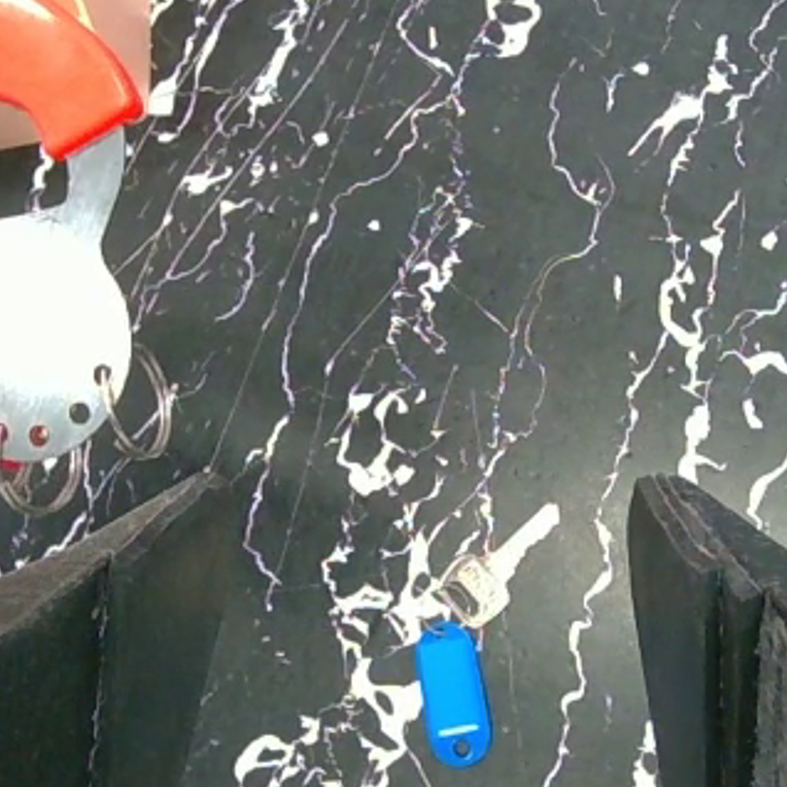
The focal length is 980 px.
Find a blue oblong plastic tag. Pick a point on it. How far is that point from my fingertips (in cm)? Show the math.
Where the fingertips would meet: at (428, 492), depth: about 14.9 cm
Blue oblong plastic tag: at (444, 657), depth: about 34.2 cm
Forward = object depth - fingertip depth = 34.2 - 14.9 = 19.3 cm
Right of the fingertips: about -0.5 cm
Down from the fingertips: about 7.9 cm
Distance = sqrt(forward^2 + right^2 + down^2) = sqrt(19.3^2 + (-0.5)^2 + 7.9^2) = 20.9 cm
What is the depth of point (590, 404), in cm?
36.1
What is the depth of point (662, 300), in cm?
36.7
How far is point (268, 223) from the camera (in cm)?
40.5
